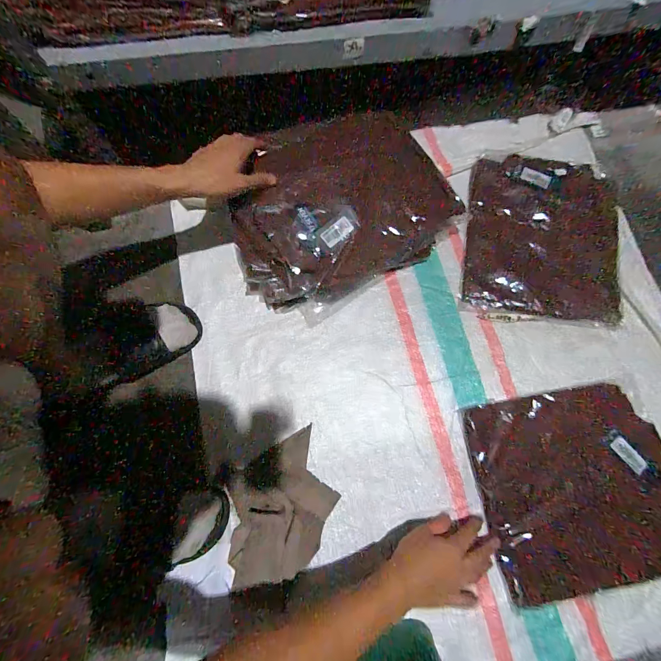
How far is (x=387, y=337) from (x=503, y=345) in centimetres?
19.4

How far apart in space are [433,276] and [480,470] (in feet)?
1.046

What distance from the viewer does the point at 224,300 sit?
1.846 ft

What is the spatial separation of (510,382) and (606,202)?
15.16 inches

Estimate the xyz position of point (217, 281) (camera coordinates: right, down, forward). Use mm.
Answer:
(-196, -84, 568)

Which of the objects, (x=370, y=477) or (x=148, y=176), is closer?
(x=148, y=176)

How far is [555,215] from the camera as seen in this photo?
1.918 ft

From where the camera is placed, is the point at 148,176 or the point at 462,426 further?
the point at 462,426

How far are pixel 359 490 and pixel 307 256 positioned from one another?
36.0 centimetres

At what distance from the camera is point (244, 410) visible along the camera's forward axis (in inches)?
20.42

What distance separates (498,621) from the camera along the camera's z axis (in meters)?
0.433

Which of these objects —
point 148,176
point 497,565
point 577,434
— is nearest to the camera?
point 148,176

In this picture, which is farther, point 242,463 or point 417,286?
point 417,286

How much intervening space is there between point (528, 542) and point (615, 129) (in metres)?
0.790

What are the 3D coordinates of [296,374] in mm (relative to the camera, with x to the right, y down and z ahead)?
(-56, 71, 537)

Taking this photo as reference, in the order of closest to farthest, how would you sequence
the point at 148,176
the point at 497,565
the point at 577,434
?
1. the point at 148,176
2. the point at 497,565
3. the point at 577,434

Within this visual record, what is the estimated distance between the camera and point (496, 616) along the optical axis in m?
0.436

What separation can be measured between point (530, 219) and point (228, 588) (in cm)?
75.1

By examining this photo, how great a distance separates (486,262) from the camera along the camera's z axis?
0.574m

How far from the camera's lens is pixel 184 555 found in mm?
446

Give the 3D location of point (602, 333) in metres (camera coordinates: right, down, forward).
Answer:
(0.456, 0.005, 0.550)

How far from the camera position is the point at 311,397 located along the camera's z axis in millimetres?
525

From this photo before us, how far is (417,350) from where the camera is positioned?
1.800 feet
